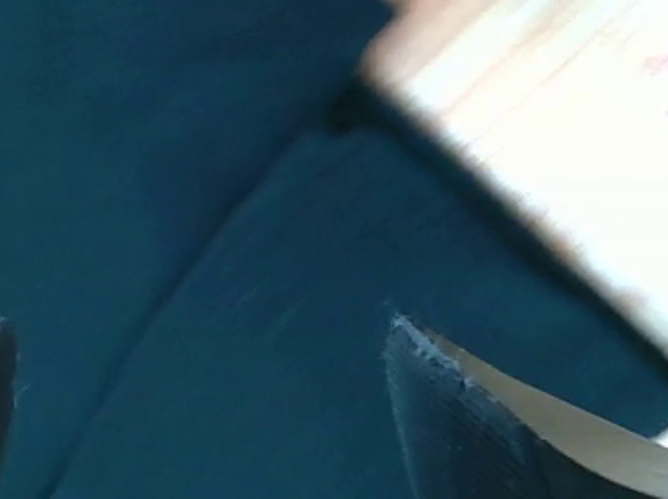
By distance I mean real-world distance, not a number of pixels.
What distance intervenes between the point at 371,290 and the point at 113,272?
8.9 centimetres

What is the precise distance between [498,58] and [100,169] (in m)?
0.125

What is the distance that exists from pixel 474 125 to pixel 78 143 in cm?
12.3

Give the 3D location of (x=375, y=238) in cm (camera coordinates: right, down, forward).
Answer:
(1.1, -0.3, 22.7)

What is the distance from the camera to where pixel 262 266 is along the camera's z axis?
239 millimetres

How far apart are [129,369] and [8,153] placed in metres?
0.087

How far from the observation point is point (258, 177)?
230 mm

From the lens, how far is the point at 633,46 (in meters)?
0.194

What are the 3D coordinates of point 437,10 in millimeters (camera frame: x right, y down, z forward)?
(26, -62, 203)

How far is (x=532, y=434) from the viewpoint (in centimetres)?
9.4

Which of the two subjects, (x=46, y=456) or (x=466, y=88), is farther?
(x=46, y=456)

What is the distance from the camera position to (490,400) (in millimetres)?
106

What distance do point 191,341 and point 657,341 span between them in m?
0.138

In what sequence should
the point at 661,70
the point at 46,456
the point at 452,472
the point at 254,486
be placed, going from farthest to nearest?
1. the point at 46,456
2. the point at 254,486
3. the point at 661,70
4. the point at 452,472

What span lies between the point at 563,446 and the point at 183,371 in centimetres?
18.9

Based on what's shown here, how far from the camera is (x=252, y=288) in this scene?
0.795 feet

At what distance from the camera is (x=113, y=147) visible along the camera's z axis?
0.776ft

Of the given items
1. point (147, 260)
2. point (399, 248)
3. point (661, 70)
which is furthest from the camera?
point (147, 260)

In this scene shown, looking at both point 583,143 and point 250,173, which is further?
point 250,173

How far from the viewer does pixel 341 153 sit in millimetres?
221

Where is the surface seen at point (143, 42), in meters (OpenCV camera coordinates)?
(-0.056, -0.062, 0.222)

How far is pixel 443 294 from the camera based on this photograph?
228 millimetres

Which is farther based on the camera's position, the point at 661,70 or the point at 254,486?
the point at 254,486
